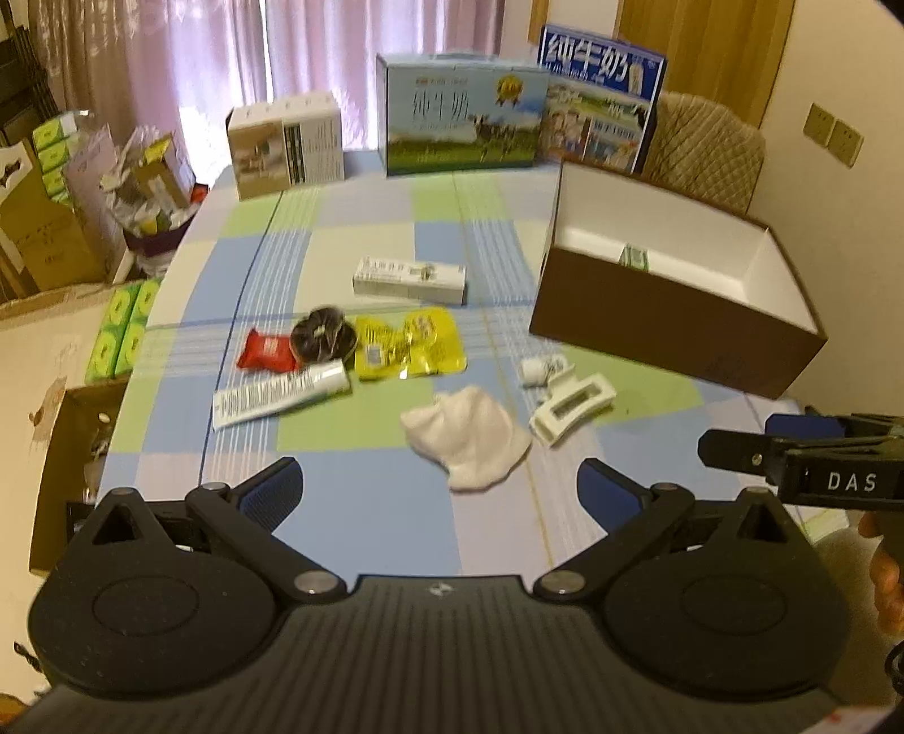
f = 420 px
Query: Any idea which is longer in real life, the red sachet or the yellow snack pouch? Answer in JSON.
Result: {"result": "yellow snack pouch"}
Query: To get the yellow snack pouch over to the red sachet, would it have to go right or left in the image? Answer in JSON.
Result: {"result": "left"}
Query: If you use the white cloth at <466, 432> as a reference, is the red sachet on the left or the right in the photo? Answer in JSON.
Result: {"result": "left"}
